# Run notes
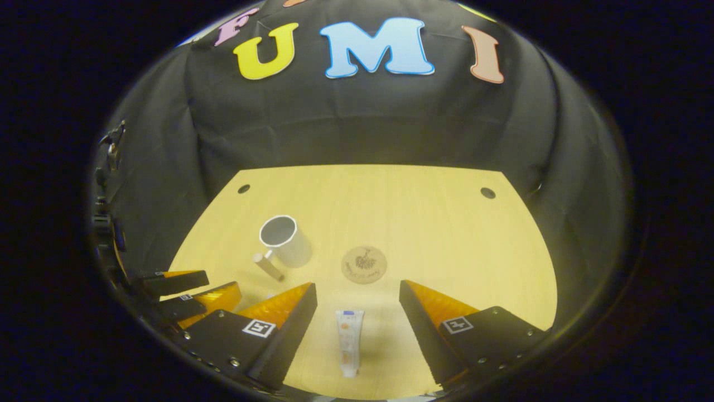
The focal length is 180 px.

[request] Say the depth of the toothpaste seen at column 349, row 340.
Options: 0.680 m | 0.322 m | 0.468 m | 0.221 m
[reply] 0.221 m
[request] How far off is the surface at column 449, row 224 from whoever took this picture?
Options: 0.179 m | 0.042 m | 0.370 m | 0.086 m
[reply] 0.370 m
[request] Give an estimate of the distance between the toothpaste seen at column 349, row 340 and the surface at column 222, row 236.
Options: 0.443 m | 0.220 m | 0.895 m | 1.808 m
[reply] 0.443 m
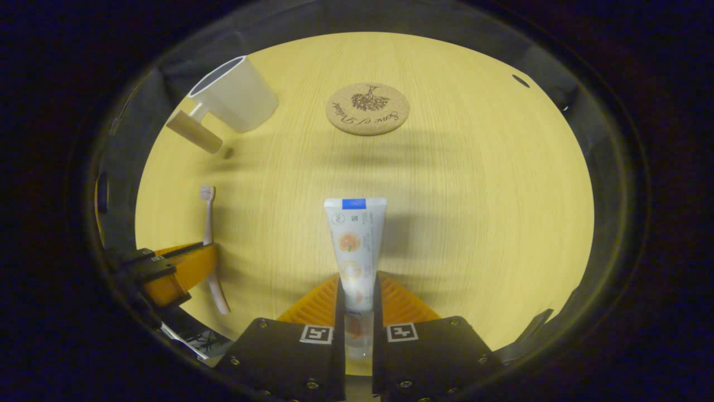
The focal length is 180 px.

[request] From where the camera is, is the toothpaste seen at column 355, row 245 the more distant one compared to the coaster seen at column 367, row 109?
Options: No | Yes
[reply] No
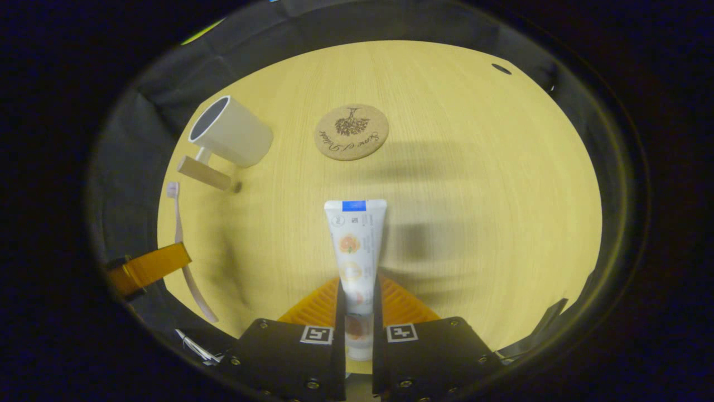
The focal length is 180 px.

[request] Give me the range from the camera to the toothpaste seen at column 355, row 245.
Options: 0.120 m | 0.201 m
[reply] 0.120 m
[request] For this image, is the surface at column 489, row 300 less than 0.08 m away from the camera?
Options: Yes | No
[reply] No
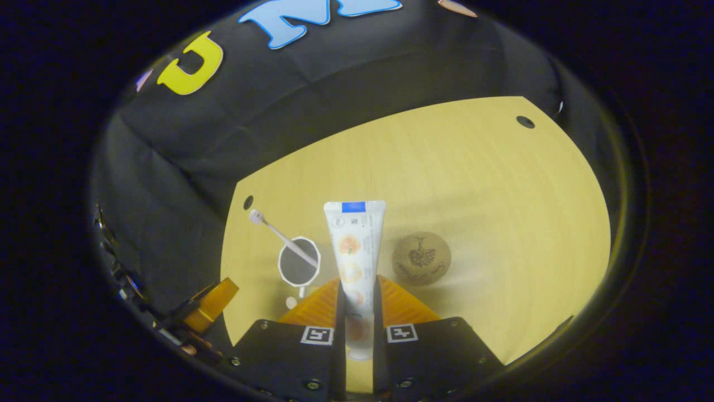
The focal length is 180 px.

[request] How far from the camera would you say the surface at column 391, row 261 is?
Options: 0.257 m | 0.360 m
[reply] 0.257 m
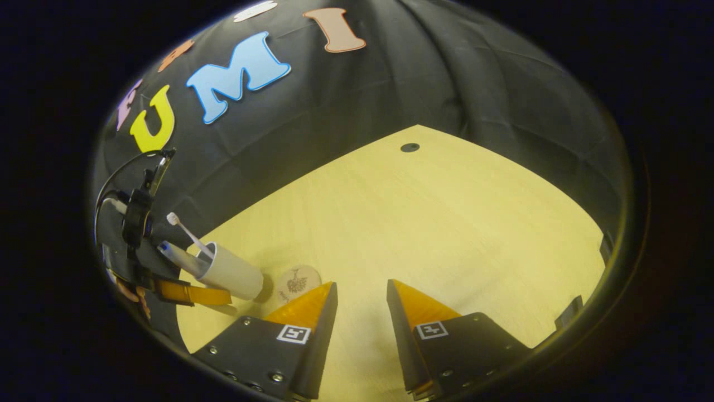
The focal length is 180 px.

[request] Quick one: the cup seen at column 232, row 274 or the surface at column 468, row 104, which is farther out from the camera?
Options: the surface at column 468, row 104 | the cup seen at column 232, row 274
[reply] the surface at column 468, row 104
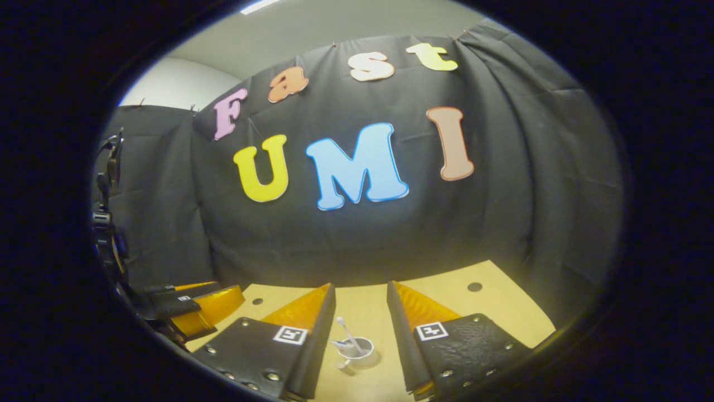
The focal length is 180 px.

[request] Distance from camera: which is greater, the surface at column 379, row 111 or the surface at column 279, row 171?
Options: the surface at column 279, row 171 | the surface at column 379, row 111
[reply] the surface at column 279, row 171
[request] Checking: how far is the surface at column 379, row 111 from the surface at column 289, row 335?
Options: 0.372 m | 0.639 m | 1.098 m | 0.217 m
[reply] 0.639 m
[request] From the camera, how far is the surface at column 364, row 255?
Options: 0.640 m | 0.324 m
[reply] 0.640 m
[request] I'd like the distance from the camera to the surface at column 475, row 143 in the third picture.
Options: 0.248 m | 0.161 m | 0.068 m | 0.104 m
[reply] 0.161 m
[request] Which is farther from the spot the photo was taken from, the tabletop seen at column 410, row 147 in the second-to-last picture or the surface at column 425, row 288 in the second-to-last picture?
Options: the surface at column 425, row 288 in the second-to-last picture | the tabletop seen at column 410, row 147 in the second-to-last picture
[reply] the tabletop seen at column 410, row 147 in the second-to-last picture
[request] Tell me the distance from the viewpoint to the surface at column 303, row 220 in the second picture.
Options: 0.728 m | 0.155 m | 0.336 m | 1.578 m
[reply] 0.155 m
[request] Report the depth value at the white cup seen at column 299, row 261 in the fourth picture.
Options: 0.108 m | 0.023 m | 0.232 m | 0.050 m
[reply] 0.232 m
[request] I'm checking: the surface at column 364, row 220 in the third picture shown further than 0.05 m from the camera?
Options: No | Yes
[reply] Yes
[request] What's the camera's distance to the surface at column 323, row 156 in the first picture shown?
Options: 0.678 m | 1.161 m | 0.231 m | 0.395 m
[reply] 0.678 m
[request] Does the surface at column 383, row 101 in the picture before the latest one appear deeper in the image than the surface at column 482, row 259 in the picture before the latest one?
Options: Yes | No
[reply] Yes
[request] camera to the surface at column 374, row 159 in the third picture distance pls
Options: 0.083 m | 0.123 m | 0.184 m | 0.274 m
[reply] 0.184 m
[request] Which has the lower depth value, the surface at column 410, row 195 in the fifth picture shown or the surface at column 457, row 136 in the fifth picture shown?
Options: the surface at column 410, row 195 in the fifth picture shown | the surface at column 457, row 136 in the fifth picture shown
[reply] the surface at column 410, row 195 in the fifth picture shown
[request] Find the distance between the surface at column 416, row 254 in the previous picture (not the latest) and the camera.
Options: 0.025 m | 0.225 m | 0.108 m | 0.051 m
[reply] 0.225 m
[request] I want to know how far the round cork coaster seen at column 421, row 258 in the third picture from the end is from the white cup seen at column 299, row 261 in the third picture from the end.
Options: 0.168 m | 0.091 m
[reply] 0.168 m
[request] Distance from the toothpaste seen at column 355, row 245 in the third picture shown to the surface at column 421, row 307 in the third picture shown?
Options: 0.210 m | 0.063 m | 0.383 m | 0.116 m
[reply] 0.063 m
